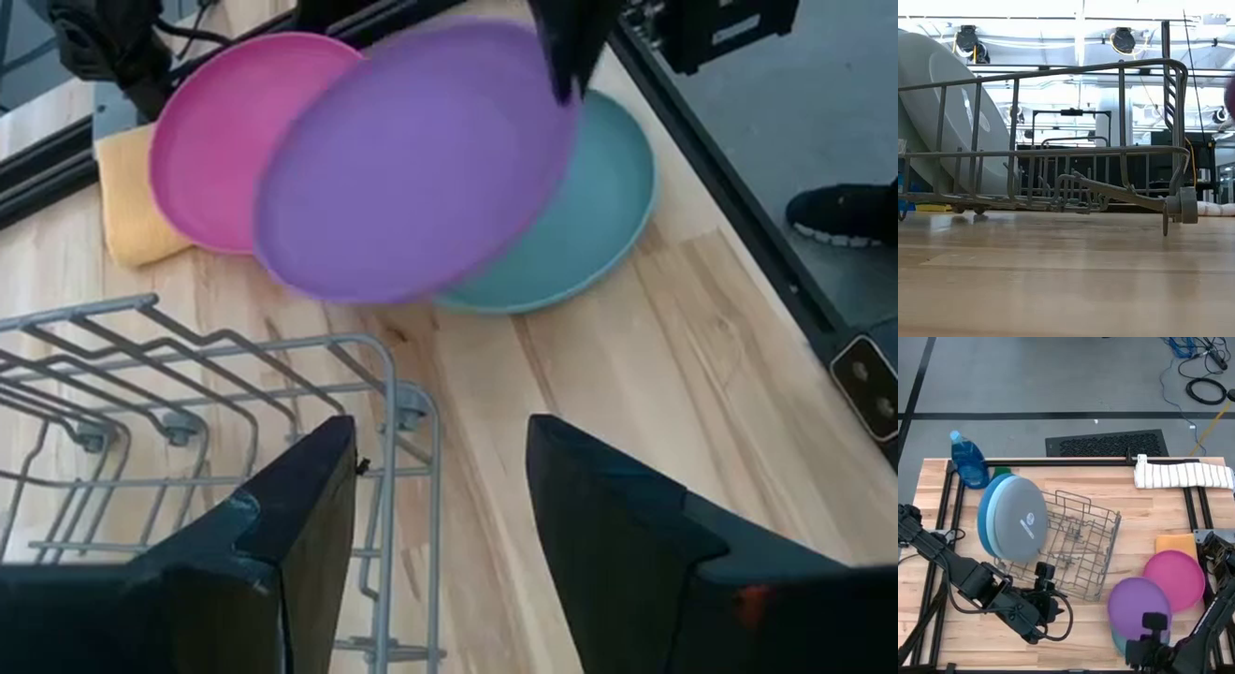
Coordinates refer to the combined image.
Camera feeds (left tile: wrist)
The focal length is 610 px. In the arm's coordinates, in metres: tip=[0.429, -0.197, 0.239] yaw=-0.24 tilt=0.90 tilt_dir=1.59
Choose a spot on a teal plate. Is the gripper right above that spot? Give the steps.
Teal plate: at (574, 206)
Spot straight below the gripper: (561, 596)
Error right in the picture ≈ 0.041 m
Error up in the picture ≈ 0.237 m
Picture right, in the arm's axes = (cos(yaw), sin(yaw)) = (cos(-0.24), sin(-0.24)) = (0.971, -0.238)
Picture up, in the arm's axes = (-sin(yaw), cos(yaw)) = (0.238, 0.971)
Move = error right * picture right + error up * picture up = 0.041 * (0.971, -0.238) + 0.237 * (0.238, 0.971) = (0.096, 0.220) m
New position = tip + move = (0.429, -0.197) + (0.096, 0.220) = (0.525, 0.023) m
Distance to move = sqrt(0.096^2 + 0.220^2) = 0.240 m
Lined up (within 0.02 m)? 0.240 >= 0.02, so no
